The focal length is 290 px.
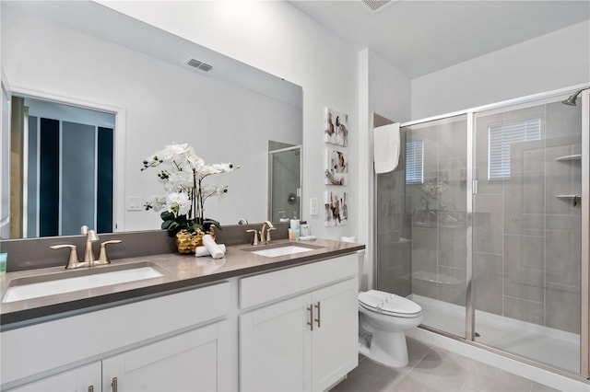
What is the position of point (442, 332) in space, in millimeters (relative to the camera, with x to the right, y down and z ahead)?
(1190, 1108, 2352)

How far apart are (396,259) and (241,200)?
1.84 m

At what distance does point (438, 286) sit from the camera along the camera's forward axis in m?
2.70

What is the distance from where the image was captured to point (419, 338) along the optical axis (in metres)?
2.41

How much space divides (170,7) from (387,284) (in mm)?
2750

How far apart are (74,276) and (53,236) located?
0.21m

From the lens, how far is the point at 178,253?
1.45 metres

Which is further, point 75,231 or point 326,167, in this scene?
point 326,167

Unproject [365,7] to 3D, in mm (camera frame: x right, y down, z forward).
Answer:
(518, -1385, 2135)

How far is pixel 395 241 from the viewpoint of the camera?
9.43 ft

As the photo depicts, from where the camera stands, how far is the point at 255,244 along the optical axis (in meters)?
1.76

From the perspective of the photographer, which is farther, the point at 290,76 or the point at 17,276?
the point at 290,76

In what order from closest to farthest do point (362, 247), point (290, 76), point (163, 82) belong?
1. point (163, 82)
2. point (362, 247)
3. point (290, 76)

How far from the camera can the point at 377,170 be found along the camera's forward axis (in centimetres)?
268

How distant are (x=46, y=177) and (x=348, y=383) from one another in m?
1.93

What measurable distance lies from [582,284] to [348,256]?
1515 millimetres

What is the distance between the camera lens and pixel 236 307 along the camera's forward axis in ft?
3.82

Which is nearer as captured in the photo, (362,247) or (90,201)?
(90,201)

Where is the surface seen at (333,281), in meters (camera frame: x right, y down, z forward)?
(0.21, 0.46, 1.58)

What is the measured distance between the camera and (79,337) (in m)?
0.79

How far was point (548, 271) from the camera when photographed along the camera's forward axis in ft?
7.39

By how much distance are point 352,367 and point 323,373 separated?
28 cm

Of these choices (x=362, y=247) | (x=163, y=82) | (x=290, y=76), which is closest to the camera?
(x=163, y=82)
